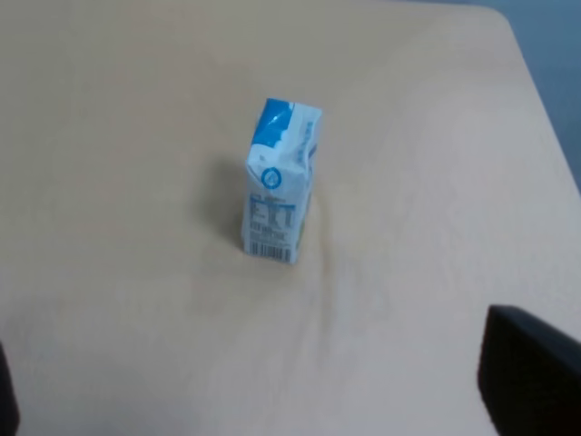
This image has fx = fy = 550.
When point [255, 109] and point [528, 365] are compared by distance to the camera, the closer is point [528, 365].
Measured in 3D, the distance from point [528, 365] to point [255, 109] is 0.414 m.
